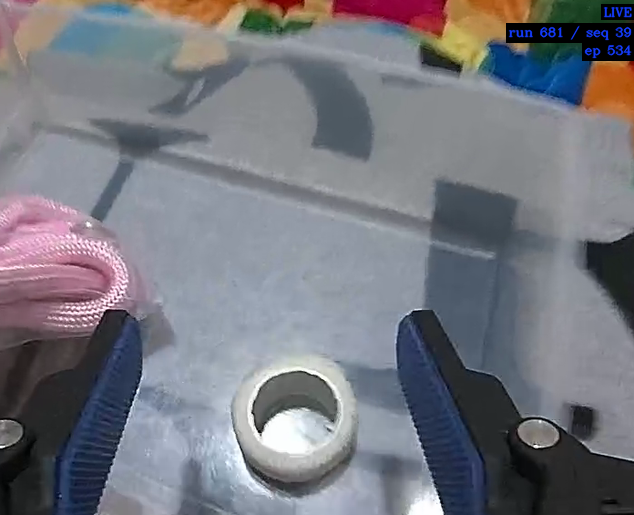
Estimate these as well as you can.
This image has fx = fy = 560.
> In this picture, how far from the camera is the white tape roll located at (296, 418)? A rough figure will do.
19 centimeters.
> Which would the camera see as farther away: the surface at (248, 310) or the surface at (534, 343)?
The surface at (248, 310).
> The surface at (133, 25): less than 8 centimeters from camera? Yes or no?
No.
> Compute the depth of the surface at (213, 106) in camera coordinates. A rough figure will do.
22 centimeters.
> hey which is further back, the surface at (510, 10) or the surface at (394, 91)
The surface at (510, 10).
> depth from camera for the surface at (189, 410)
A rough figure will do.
19 centimeters.
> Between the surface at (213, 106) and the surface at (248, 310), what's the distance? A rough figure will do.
8 centimeters.
